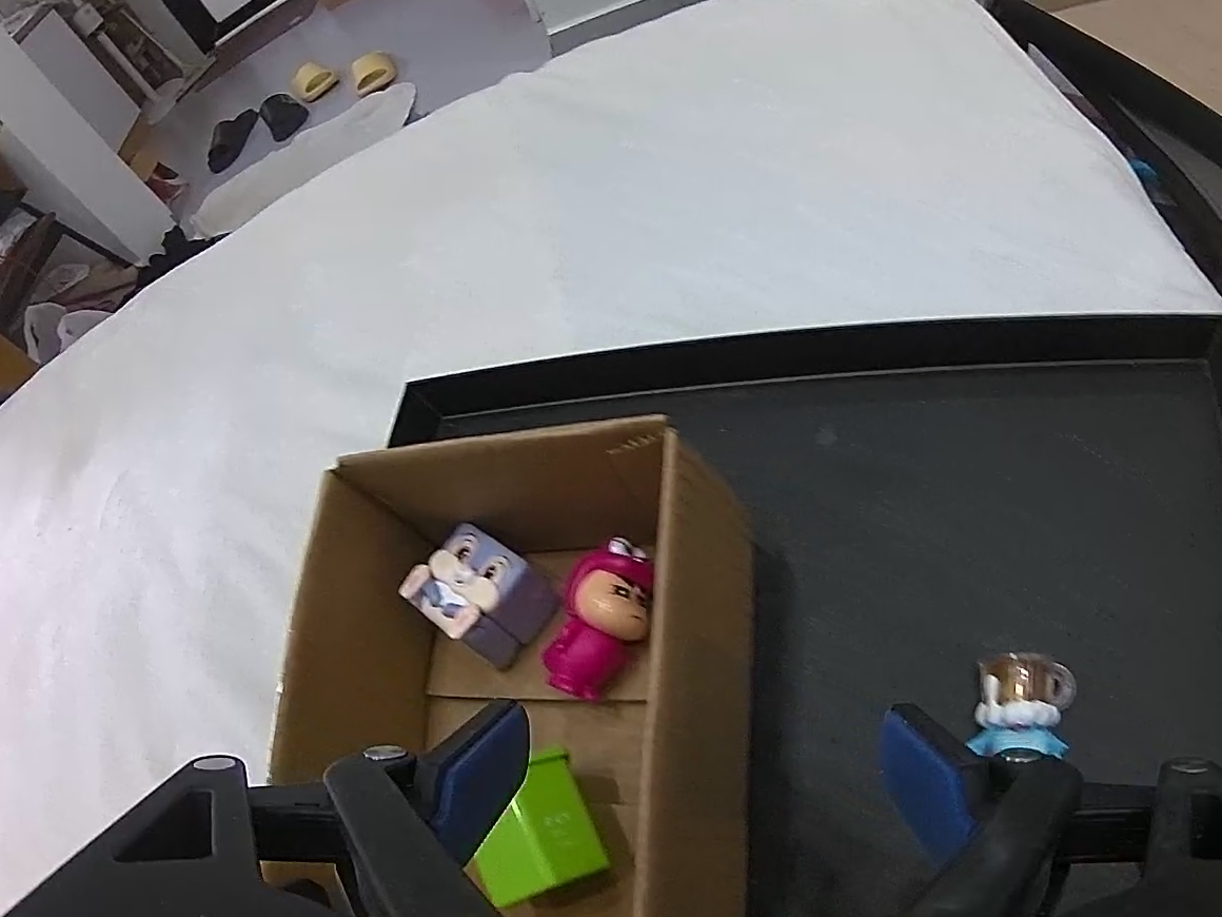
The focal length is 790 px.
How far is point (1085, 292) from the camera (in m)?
0.343
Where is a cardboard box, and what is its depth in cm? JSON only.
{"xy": [658, 756], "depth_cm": 21.3}
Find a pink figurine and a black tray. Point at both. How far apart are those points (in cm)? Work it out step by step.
Pink figurine: pixel (606, 599), depth ≈ 29.8 cm
Black tray: pixel (951, 494), depth ≈ 31.9 cm
Gap in the image plane ≈ 14.7 cm
Depth gap = 31.9 - 29.8 = 2.1 cm
Straight-line distance = sqrt(gap in the image plane^2 + depth gap^2) = sqrt(14.7^2 + 2.1^2) = 14.8 cm
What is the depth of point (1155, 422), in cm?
30.3
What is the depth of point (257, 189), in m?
1.514
